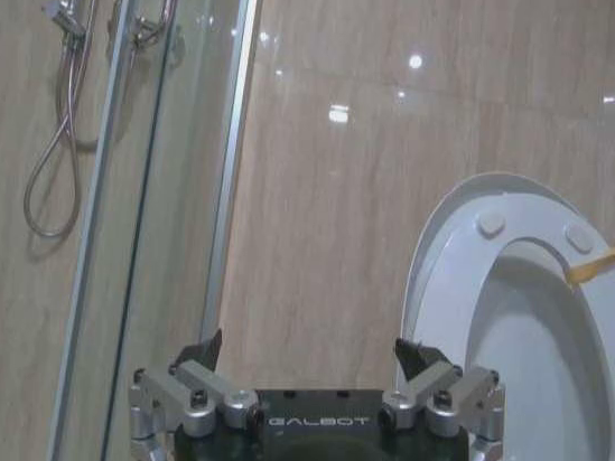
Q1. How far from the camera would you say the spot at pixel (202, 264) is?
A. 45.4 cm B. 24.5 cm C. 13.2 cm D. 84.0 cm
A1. D. 84.0 cm

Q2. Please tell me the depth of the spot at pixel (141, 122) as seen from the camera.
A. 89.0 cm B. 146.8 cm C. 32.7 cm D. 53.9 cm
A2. D. 53.9 cm

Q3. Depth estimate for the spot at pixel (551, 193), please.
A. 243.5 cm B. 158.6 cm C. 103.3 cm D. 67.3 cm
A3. D. 67.3 cm

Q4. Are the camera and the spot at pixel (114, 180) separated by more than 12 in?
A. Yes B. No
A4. A. Yes

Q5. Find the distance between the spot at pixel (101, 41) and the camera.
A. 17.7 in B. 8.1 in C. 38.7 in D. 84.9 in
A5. C. 38.7 in

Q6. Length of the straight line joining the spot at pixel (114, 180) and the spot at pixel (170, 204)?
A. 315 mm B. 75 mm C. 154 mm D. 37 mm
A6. C. 154 mm

